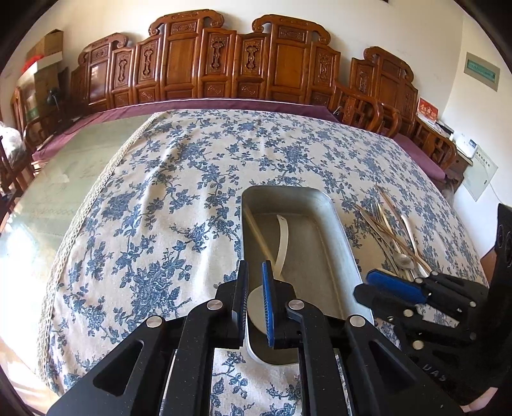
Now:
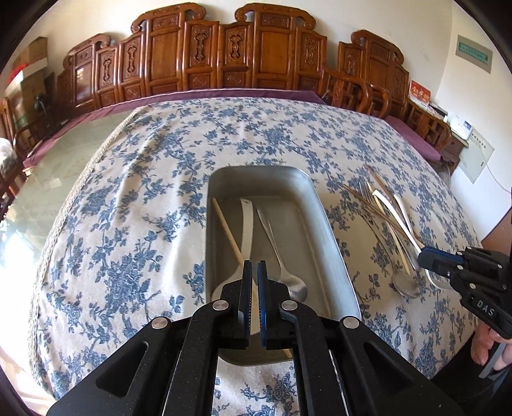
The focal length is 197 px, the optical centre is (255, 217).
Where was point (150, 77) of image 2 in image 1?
[166, 82]
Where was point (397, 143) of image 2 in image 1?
[405, 164]
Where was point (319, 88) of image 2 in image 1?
[330, 104]
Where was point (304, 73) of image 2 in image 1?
[317, 88]
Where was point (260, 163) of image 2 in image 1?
[282, 181]
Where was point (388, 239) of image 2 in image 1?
[394, 257]
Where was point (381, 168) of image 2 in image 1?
[390, 189]
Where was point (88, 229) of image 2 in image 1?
[111, 233]
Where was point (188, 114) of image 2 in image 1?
[208, 124]
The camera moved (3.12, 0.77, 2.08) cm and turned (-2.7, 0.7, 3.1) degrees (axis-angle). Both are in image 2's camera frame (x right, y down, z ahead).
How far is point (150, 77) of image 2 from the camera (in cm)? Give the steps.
Same point in image 1: (166, 82)
Lens distortion: too large to triangulate
Depth by eye ≈ 90.6 cm
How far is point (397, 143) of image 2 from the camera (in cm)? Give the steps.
Same point in image 1: (405, 164)
Lens distortion: too large to triangulate
Depth by eye ≈ 49.8 cm
